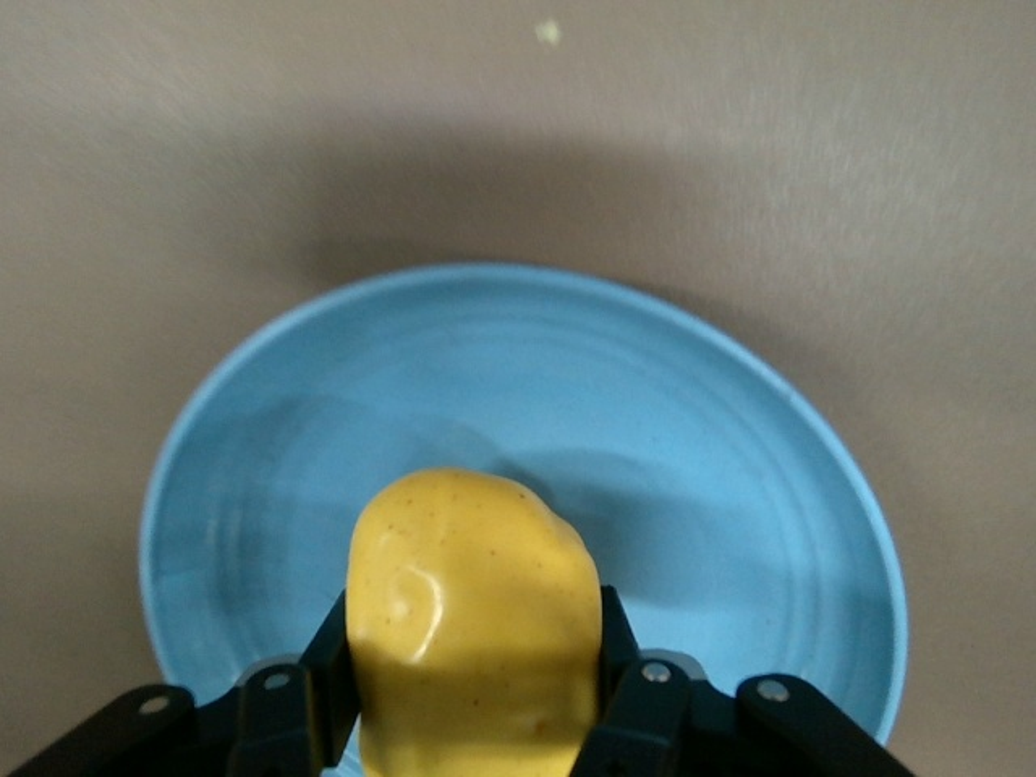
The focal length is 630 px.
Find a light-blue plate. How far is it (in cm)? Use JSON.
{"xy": [717, 502], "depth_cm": 16.7}
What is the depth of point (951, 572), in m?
0.17
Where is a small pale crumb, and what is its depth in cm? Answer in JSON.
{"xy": [547, 31], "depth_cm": 14.5}
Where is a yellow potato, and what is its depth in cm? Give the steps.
Position in the image: (473, 590)
Opposite edges: (347, 623), (599, 623)
Size in pixels = 599 - 347 = 252 px
Real size ~ 5.4 cm
Distance = focal length * real size / size in pixels = 630 * 5.4 / 252 = 13.5 cm
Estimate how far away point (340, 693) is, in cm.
12.9
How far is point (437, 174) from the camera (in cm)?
15.8
